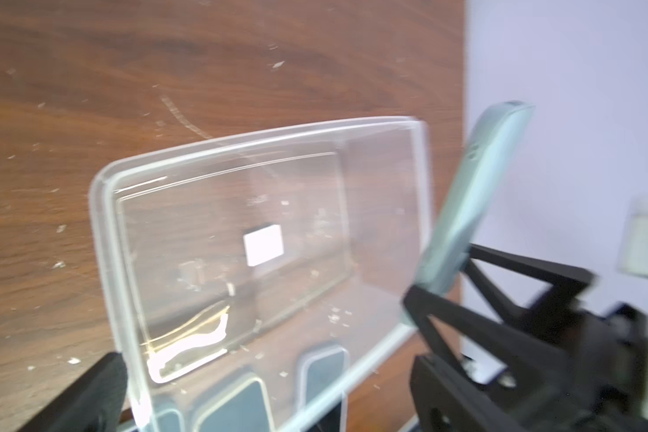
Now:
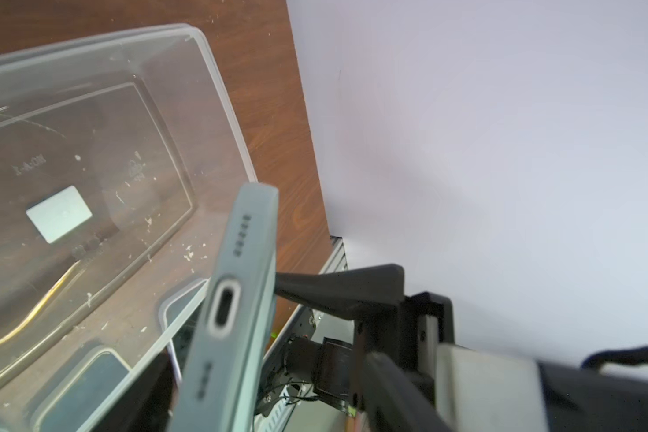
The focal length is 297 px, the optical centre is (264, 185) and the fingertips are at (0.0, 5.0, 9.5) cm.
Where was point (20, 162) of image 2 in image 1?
[252, 196]
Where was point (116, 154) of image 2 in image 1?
[309, 208]
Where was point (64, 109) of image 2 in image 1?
[288, 163]
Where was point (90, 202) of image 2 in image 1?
[284, 242]
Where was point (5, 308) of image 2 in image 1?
[209, 308]
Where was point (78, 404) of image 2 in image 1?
[229, 419]
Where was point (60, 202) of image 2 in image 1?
[265, 235]
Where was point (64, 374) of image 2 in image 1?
[223, 385]
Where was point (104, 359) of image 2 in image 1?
[253, 388]
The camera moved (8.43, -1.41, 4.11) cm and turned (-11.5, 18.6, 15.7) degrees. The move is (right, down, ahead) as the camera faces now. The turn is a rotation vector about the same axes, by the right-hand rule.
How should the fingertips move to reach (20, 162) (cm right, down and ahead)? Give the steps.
Same point in image 1: (252, 196)
Lens distortion: small
Corrected for the turn = (252, 196) rotated by (11.5, -18.6, -15.7) degrees = (146, 152)
Disparity in x = 146 - 20 = 126 px
Pixels from centre = 146 - 264 = -118 px
Depth = (focal length × move right - pixels from centre × move ahead) / disparity = (297 × 8.43 - (-118) × 4.11) / 126 = (2503.71 - (-484.98)) / 126 = 2988.69 / 126 = 23.7 cm
Right of the camera = (x - centre x) × depth / focal length = (20 - 264) × 23.7 / 297 = -19.5 cm
Down from the camera = (y - centre y) × depth / focal length = (162 - 185) × 23.7 / 297 = -1.8 cm
From the fingertips = (right, down, depth) - fingertips = (-19.5, -1.8, 23.7) - (0.0, 5.0, 9.5) = (-19.5, -6.8, 14.2) cm
Would closing now pinch that exact spot? no
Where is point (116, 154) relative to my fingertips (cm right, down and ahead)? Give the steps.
Same point in image 1: (309, 208)
Lens distortion: small
Corrected for the turn = (309, 208) rotated by (11.5, -18.6, -15.7) degrees = (209, 149)
Disparity in x = 209 - 116 = 93 px
Pixels from centre = 209 - 264 = -55 px
Depth = (focal length × move right - pixels from centre × move ahead) / disparity = (297 × 8.43 - (-55) × 4.11) / 93 = (2503.71 - (-226.05)) / 93 = 2729.76 / 93 = 29.4 cm
Right of the camera ≈ -14.6 cm
Down from the camera ≈ -2.9 cm
From the fingertips = (right, down, depth) - fingertips = (-14.6, -2.9, 29.4) - (0.0, 5.0, 9.5) = (-14.6, -7.9, 19.9) cm
Would closing now pinch that exact spot? no
